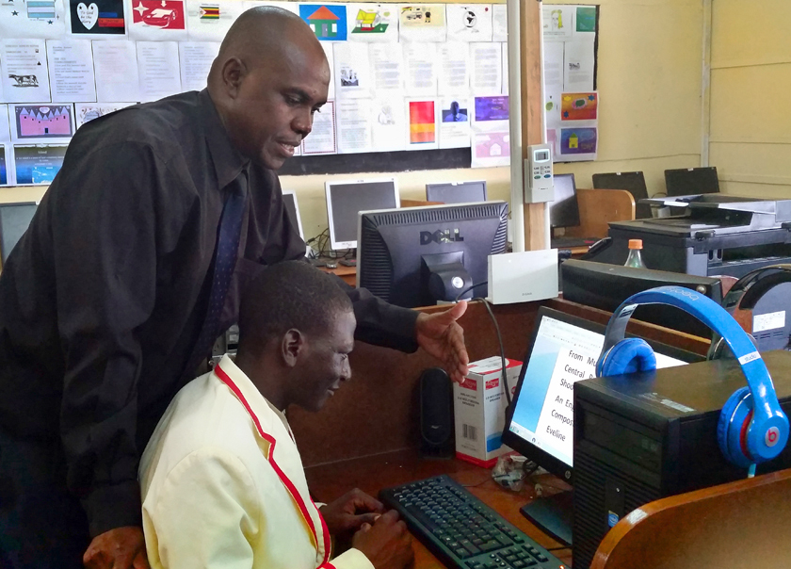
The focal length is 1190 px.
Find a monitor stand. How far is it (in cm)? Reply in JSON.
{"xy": [553, 515], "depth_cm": 222.6}
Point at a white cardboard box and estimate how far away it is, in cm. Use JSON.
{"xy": [482, 410], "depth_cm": 249.6}
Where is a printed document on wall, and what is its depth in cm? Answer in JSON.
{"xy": [71, 71], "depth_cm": 486.5}
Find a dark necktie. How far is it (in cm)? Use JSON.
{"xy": [220, 268], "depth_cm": 219.6}
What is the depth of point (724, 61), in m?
6.09
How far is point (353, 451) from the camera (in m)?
2.58
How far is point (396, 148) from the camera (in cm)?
548.3
